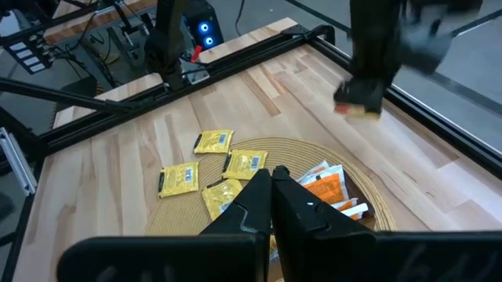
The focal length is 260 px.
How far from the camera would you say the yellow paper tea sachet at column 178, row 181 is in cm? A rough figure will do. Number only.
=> 46
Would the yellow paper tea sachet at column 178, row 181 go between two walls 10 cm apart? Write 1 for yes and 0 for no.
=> 1
